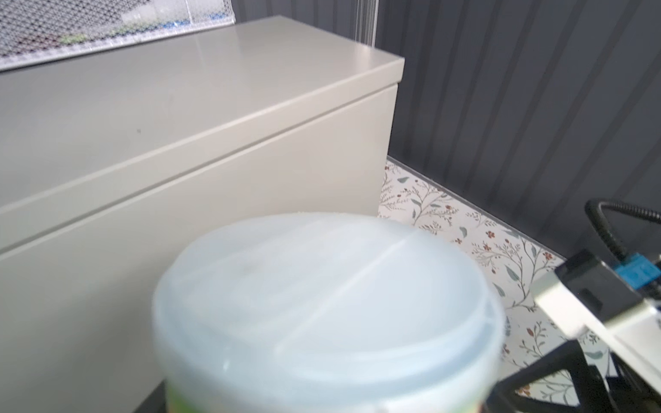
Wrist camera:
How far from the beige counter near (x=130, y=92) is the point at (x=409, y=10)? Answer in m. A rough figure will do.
0.59 metres.
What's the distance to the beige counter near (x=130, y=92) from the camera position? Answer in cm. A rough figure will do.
22 centimetres.
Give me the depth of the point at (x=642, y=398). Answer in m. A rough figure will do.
0.19 metres.
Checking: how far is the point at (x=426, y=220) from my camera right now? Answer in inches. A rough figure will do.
24 inches.
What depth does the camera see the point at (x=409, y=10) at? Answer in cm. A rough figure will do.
61 centimetres.
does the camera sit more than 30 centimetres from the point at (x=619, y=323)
No.
